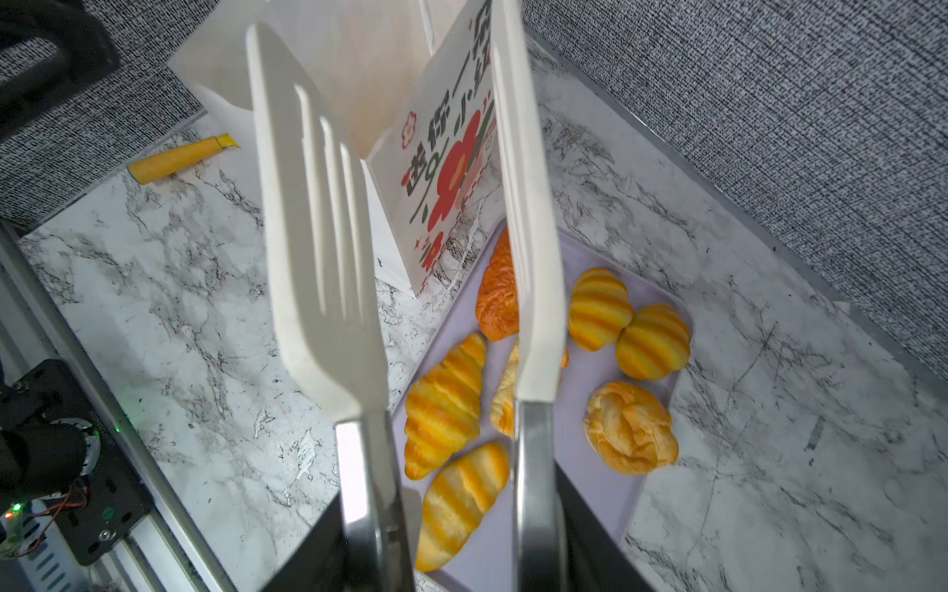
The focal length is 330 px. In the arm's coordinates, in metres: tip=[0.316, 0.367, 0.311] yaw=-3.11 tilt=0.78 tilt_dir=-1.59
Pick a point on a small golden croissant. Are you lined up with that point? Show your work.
Small golden croissant: pixel (442, 401)
Going straight down, the gripper lands at: (444, 420)
Gap right in the image ≈ -0.002 m
Gap up in the image ≈ 0.016 m
Image right, in the arm's axes = (cos(yaw), sin(yaw)) = (cos(-3.11), sin(-3.11)) = (-1.000, -0.032)
Image up, in the arm's axes = (-sin(yaw), cos(yaw)) = (0.032, -1.000)
Move = gap right × image right + gap up × image up = -0.002 × (-1.000, -0.032) + 0.016 × (0.032, -1.000) = (0.003, -0.016) m
New position = tip + move = (0.316, 0.367) + (0.003, -0.016) = (0.319, 0.351) m
Distance to move = √(0.003² + (-0.016)²) = 0.016 m
Lined up (within 0.02 m)? 0.016 < 0.02, so yes
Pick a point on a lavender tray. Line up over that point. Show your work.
Lavender tray: pixel (482, 566)
Going straight down, the gripper lands at: (444, 420)
Gap right in the image ≈ 0.040 m
Gap up in the image ≈ -0.135 m
Image right, in the arm's axes = (cos(yaw), sin(yaw)) = (cos(-3.11), sin(-3.11)) = (-1.000, -0.032)
Image up, in the arm's axes = (-sin(yaw), cos(yaw)) = (0.032, -1.000)
Move = gap right × image right + gap up × image up = 0.040 × (-1.000, -0.032) + (-0.135) × (0.032, -1.000) = (-0.044, 0.134) m
New position = tip + move = (0.316, 0.367) + (-0.044, 0.134) = (0.272, 0.501) m
Distance to move = √((-0.044)² + 0.134²) = 0.141 m
Lined up before the move (within 0.02 m)? 0.141 ≥ 0.02, so no
